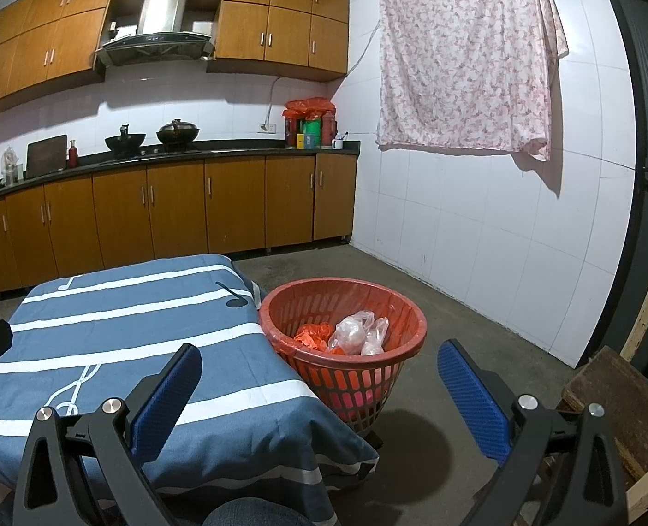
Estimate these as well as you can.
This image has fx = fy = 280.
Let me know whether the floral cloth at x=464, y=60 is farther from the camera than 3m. No.
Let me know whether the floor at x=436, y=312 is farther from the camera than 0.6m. Yes.
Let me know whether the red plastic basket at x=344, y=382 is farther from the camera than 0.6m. No.
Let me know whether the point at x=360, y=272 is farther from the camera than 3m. No.
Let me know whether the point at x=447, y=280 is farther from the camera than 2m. No.
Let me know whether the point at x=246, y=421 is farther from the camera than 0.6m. No.
